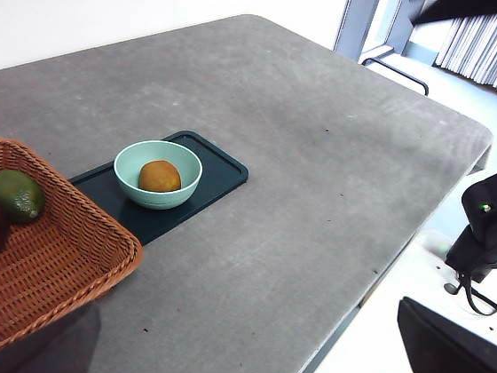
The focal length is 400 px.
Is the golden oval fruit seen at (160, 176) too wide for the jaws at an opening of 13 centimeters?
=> No.
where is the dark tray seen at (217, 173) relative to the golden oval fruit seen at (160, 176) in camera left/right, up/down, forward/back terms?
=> 7.3 centimeters to the right, then 1.4 centimeters up, then 10.1 centimeters forward.
